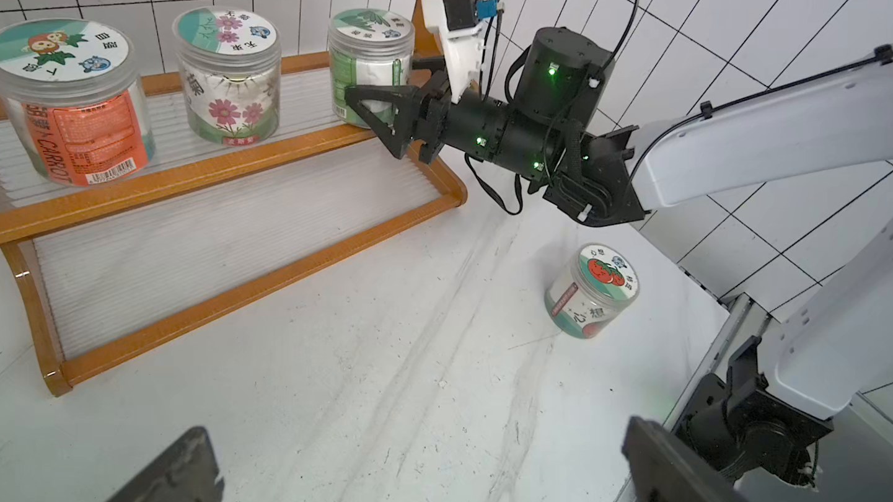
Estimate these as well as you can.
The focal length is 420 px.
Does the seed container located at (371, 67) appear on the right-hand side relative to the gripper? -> no
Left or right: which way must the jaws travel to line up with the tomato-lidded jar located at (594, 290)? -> right
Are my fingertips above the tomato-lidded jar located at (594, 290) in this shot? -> no
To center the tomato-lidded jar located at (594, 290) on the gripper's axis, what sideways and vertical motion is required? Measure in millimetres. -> right by 211 mm, down by 214 mm
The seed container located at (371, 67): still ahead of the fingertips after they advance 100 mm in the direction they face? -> yes
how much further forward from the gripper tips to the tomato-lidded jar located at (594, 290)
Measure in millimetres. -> 327 mm
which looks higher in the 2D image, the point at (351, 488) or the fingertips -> the fingertips
